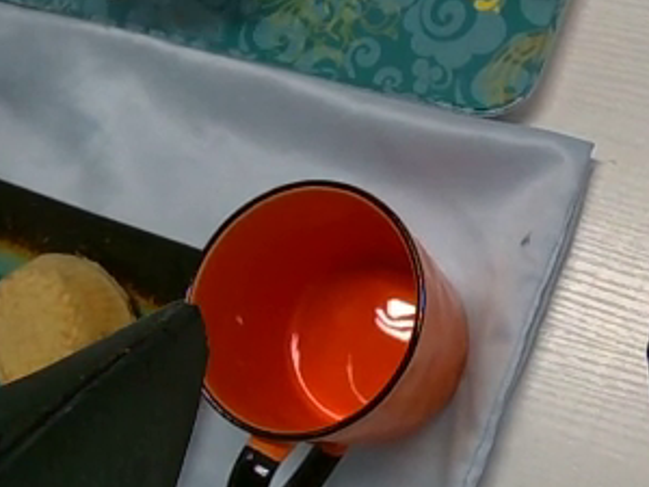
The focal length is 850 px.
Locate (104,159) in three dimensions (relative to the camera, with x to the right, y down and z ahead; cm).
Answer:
(-10.6, -4.2, 43.8)

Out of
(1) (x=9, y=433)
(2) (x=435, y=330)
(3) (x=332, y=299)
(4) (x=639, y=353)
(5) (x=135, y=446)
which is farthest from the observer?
(3) (x=332, y=299)

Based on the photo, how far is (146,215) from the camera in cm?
42.1

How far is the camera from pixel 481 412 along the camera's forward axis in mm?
335

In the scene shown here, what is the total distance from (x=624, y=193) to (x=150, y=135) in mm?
229

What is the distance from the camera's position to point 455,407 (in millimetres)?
340

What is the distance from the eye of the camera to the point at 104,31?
44.7 centimetres

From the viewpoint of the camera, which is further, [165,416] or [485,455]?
[485,455]

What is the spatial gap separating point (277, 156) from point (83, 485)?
1.001 ft

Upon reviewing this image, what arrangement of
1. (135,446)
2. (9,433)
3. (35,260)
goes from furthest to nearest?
(35,260)
(135,446)
(9,433)

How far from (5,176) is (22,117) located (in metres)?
0.031

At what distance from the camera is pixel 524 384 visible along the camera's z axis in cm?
33.8

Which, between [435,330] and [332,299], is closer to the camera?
[435,330]

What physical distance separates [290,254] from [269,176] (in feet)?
0.240

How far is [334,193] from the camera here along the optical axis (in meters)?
0.299

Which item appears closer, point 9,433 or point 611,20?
point 9,433

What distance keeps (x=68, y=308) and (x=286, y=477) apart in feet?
0.376

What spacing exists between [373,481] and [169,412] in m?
0.228

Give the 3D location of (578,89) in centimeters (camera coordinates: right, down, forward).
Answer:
(11.3, -6.8, 36.4)

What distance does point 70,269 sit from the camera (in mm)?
384

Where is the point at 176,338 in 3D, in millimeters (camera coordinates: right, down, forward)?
(-23, 15, 138)

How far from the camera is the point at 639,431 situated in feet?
1.040

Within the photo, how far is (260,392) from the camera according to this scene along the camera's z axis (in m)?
0.332
